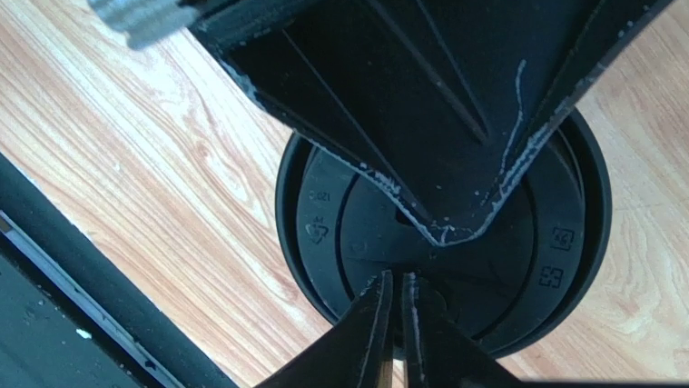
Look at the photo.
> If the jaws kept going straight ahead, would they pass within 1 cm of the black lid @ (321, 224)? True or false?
false
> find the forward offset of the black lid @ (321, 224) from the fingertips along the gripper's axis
1.0 cm
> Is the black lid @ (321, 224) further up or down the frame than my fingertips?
up
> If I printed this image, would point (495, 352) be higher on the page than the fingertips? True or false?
false
